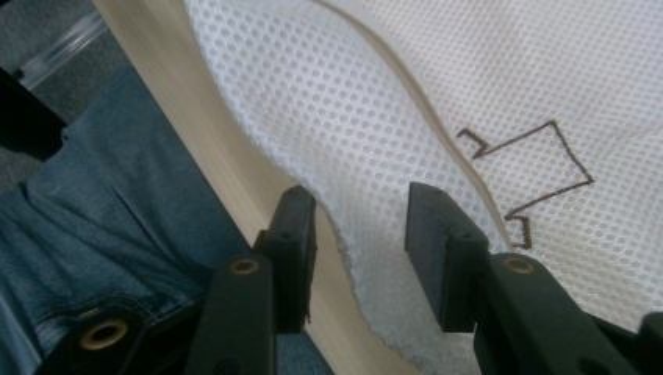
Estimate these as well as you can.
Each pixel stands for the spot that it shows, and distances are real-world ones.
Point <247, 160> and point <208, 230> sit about 4.4 inches from each other.
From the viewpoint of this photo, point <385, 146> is 4.1 inches away.
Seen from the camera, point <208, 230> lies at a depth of 11.0 inches.
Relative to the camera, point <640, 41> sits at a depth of 6.5 inches.
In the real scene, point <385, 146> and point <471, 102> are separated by 3.9 inches, point to point.
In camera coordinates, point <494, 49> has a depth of 7.1 inches.
